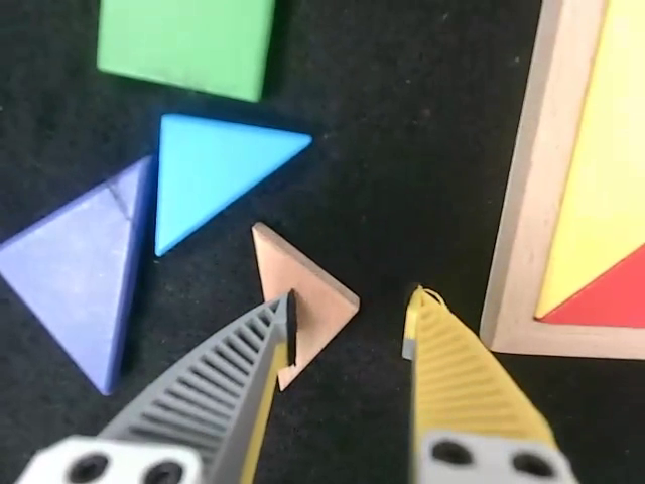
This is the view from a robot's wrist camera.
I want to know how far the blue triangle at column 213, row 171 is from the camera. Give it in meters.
0.104 m
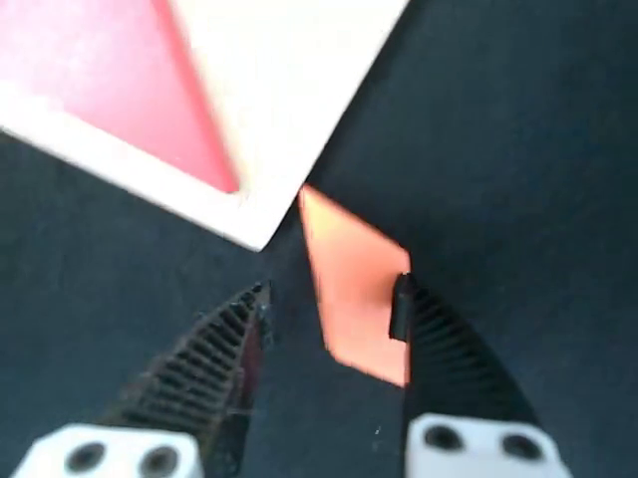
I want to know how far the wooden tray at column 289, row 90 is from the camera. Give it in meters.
0.102 m
